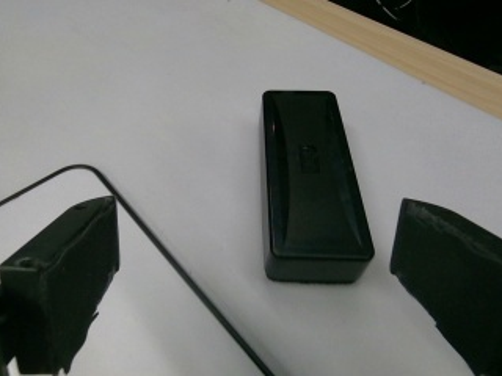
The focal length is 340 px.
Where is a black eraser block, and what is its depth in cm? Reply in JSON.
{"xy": [319, 246], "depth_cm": 15.8}
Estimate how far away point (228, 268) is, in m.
0.182
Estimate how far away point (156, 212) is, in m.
0.204
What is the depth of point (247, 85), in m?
0.277
